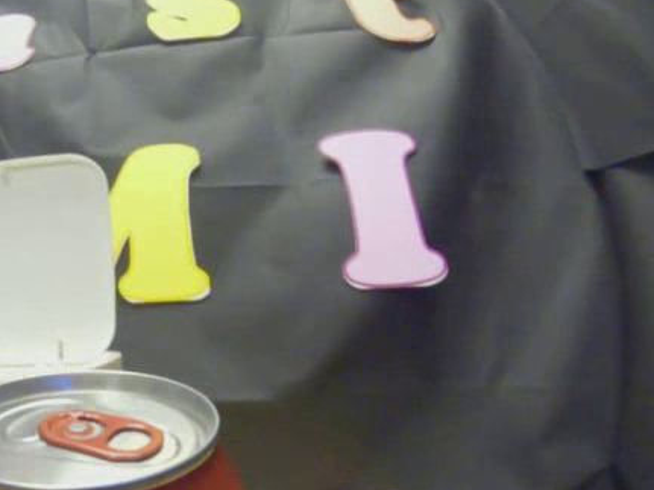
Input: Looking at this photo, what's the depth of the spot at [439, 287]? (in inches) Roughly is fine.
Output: 30in
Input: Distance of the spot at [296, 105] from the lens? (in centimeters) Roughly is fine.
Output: 85cm
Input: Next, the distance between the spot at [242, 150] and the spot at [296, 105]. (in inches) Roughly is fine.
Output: 6in
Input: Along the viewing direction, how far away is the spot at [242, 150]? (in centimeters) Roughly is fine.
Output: 81cm
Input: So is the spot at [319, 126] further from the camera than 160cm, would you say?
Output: no
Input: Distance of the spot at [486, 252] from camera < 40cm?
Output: no
